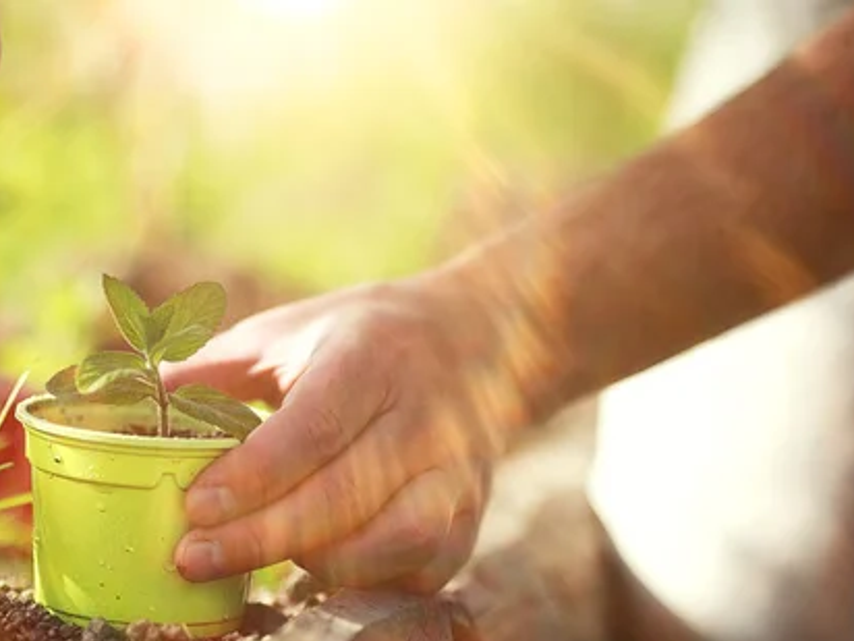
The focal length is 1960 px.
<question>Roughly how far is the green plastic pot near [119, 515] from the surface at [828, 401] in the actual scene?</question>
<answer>17.1 in</answer>
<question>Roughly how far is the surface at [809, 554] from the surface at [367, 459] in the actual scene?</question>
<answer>13.3 in</answer>
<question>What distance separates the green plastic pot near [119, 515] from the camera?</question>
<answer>28.9 in</answer>
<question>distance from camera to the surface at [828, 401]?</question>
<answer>39.8 in</answer>
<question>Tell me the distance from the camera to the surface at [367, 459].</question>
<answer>30.0 in</answer>
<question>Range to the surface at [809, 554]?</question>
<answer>39.5 in</answer>
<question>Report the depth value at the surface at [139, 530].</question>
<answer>28.9 in</answer>
